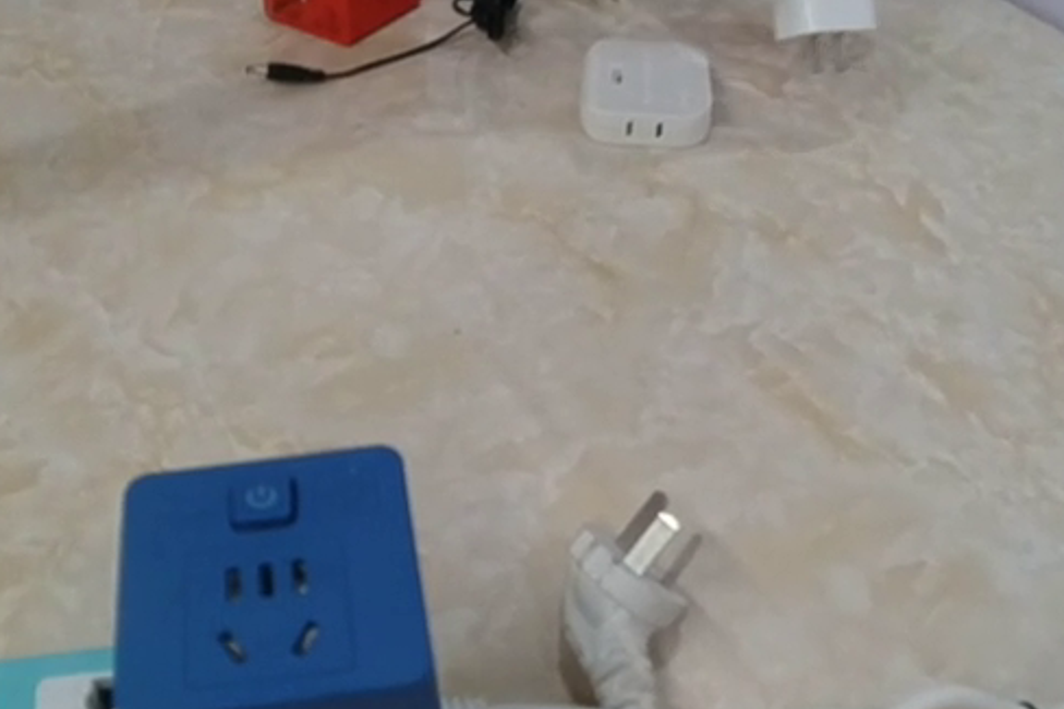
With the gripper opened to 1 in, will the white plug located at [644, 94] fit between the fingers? Nope.
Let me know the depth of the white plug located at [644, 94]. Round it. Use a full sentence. Along the camera's viewing axis, the white plug located at [644, 94] is 47 cm out.
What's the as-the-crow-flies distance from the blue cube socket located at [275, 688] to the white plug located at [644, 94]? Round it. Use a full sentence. Between the blue cube socket located at [275, 688] and the white plug located at [644, 94], the distance is 34 cm.
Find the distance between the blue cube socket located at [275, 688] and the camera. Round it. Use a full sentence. Seen from the camera, the blue cube socket located at [275, 688] lies at a depth of 19 cm.
